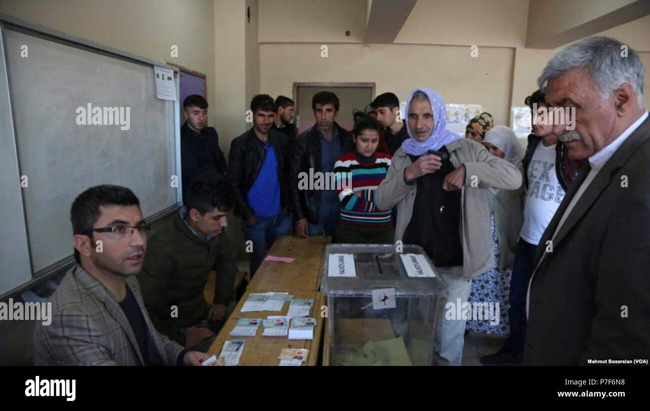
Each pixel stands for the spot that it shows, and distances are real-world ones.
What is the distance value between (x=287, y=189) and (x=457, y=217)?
161 centimetres

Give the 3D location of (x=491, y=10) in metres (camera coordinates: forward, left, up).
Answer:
(5.26, -2.11, 2.47)

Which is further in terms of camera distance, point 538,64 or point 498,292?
point 538,64

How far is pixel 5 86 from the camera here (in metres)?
1.40

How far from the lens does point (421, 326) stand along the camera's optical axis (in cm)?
154

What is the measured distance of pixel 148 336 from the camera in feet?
4.54

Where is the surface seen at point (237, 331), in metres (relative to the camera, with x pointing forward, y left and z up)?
(1.46, 0.31, -0.44)

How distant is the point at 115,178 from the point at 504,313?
2679 millimetres

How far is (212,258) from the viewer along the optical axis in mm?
2139

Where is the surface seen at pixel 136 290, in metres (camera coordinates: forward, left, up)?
(1.39, 0.63, -0.28)

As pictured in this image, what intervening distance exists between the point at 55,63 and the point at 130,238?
912mm

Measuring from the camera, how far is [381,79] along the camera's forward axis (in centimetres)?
541

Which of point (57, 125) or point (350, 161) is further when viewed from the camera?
point (350, 161)

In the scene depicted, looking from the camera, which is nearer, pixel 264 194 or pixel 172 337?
pixel 172 337

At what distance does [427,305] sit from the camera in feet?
4.93

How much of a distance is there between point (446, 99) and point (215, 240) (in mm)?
4238

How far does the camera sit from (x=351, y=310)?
59.3 inches

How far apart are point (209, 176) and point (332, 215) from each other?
120 cm

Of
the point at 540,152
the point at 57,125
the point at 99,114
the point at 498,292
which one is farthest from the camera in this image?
the point at 498,292

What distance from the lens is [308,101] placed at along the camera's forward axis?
548cm

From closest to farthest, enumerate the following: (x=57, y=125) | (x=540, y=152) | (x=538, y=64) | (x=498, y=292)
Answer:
(x=57, y=125)
(x=540, y=152)
(x=498, y=292)
(x=538, y=64)

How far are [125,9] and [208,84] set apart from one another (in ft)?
5.92

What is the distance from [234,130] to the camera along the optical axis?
173 inches
